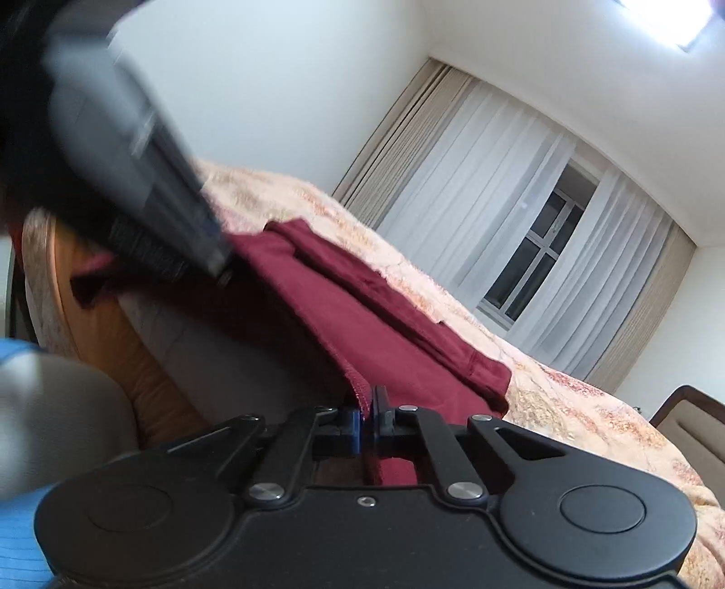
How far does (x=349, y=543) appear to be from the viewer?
44mm

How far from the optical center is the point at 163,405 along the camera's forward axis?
0.729 ft

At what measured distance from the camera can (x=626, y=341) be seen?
2.42m

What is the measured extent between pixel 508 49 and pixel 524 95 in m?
0.52

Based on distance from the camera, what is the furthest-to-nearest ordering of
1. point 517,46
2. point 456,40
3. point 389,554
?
1. point 456,40
2. point 517,46
3. point 389,554

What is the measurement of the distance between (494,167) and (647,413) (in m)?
2.44

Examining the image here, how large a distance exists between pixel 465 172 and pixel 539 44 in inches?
54.87

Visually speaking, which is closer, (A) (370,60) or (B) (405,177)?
(A) (370,60)

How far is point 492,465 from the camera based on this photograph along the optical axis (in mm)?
69

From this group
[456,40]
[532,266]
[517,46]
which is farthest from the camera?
[532,266]

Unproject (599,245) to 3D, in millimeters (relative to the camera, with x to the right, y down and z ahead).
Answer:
(2096, -588, 2488)

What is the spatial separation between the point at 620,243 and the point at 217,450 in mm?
3386

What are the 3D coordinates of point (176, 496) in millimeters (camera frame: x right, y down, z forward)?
(-35, 35, 49)

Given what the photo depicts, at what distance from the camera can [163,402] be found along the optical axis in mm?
223

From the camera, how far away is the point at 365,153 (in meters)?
2.97

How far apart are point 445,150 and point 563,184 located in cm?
129.1

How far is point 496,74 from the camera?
2.41 meters

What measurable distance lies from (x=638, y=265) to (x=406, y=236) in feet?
7.43

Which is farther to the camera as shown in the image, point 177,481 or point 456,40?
point 456,40

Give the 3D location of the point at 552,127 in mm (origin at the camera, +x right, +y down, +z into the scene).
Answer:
(1737, -1715, 2488)

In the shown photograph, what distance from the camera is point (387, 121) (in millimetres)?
2881

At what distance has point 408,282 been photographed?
32.46 inches
